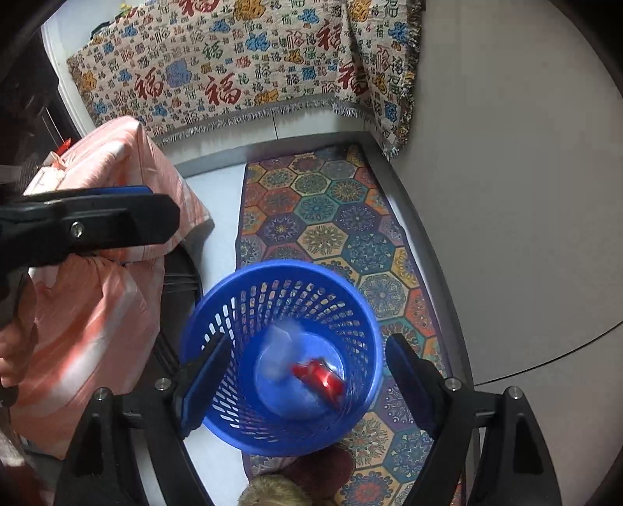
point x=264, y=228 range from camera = 688 mm
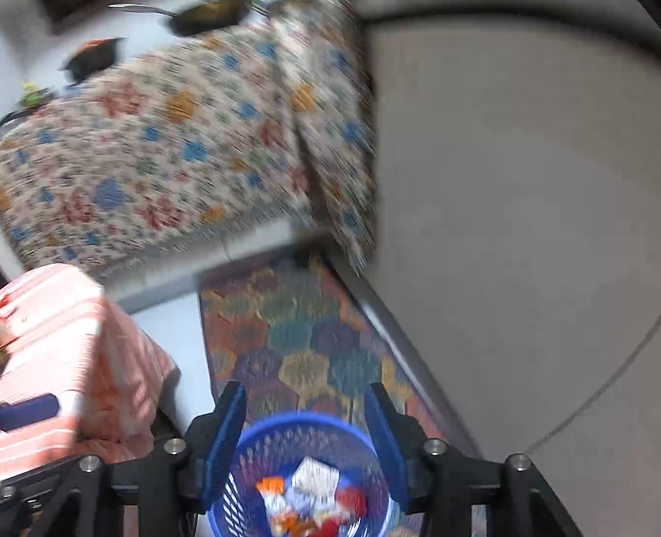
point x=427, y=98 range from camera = 373 mm
